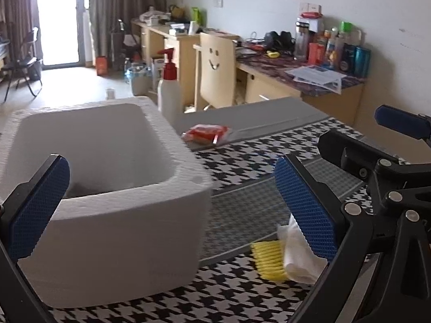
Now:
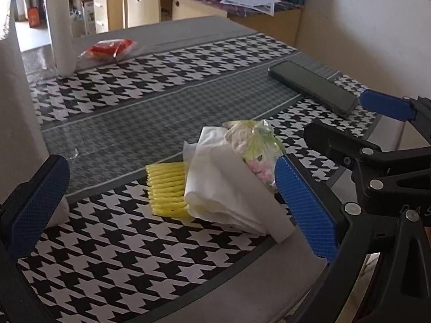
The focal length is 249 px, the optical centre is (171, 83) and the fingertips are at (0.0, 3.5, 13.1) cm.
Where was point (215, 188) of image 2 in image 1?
[303, 260]
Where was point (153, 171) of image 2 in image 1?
[260, 248]
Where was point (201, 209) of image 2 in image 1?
[293, 275]
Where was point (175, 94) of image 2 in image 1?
[267, 182]
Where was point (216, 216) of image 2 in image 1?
[302, 279]
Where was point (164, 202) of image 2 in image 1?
[270, 270]
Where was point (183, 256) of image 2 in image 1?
[275, 306]
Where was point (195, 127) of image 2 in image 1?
[284, 212]
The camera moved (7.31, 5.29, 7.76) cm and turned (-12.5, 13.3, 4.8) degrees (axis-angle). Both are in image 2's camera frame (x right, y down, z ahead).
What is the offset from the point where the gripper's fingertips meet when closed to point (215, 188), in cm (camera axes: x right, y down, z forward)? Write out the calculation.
In image 1: (303, 260)
Lens distortion: too large to triangulate
Depth ≈ 18.6 cm
Right of the camera ≈ 3.5 cm
Down from the camera ≈ 8.4 cm
From the fingertips = (right, down, depth) - fingertips = (3.5, 8.4, 18.6) - (0.0, 3.5, 13.1) = (3.5, 4.9, 5.5) cm
Between the fingers? no
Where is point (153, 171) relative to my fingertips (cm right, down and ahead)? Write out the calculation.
In image 1: (260, 248)
Lens distortion: too large to triangulate
Depth ≈ 21.3 cm
Right of the camera ≈ -1.6 cm
Down from the camera ≈ 7.9 cm
From the fingertips = (right, down, depth) - fingertips = (-1.6, 7.9, 21.3) - (0.0, 3.5, 13.1) = (-1.6, 4.4, 8.2) cm
Between the fingers? no
